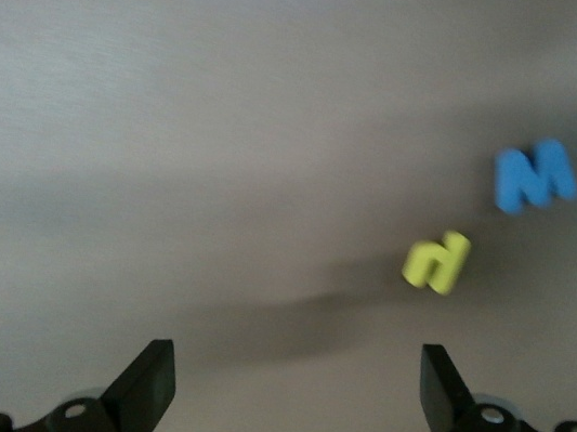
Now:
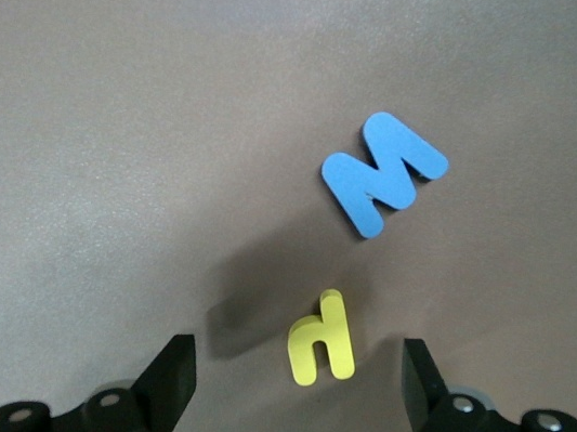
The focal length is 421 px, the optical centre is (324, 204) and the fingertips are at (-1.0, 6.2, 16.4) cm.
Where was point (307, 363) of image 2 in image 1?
[421, 271]
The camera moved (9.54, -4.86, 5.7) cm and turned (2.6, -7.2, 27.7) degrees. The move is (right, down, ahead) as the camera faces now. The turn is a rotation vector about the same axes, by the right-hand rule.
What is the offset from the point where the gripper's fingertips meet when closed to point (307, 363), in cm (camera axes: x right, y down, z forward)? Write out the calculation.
Same point in image 1: (421, 271)
Lens distortion: small
With the camera's turn undone = (421, 271) rotated by (-2.6, 7.2, -27.7) degrees = (503, 225)
Shift in x = 503 − 307 = 196 px
Pixels from centre = 503 − 324 = 179 px
Depth = (focal length × move right − pixels from centre × move ahead) ÷ shift = (421 × 9.54 − 179 × 5.7) ÷ 196 = (4016.34 − 1020.3) ÷ 196 = 2996.04 ÷ 196 = 15.3 cm
Right of the camera = (x − centre x) × depth ÷ focal length = (307 − 324) × 15.3 ÷ 421 = -0.6 cm
Down from the camera = (y − centre y) × depth ÷ focal length = (363 − 204) × 15.3 ÷ 421 = 5.8 cm
Offset = (right, down, depth) − fingertips = (-0.6, 5.8, 15.3) − (-1.0, 6.2, 16.4) = (0.4, -0.4, -1.1) cm
Would closing now pinch that exact spot? yes
